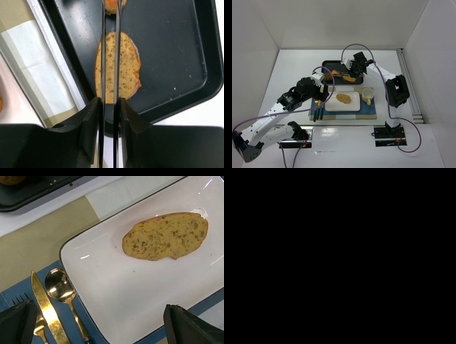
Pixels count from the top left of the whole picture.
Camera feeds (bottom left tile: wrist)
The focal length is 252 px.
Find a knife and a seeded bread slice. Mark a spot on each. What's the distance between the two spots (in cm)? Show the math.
Knife: at (52, 318), depth ~ 32.7 cm
Seeded bread slice: at (165, 236), depth ~ 31.9 cm
Offset in the image plane ~ 17.9 cm
Depth offset = 32.7 - 31.9 = 0.8 cm
Total distance = sqrt(offset in the image plane**2 + depth offset**2) = sqrt(17.9**2 + 0.8**2) = 17.9 cm
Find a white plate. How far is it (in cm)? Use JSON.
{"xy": [160, 299], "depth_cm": 33.8}
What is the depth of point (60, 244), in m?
0.33
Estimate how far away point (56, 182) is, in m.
0.34
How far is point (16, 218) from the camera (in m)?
0.34
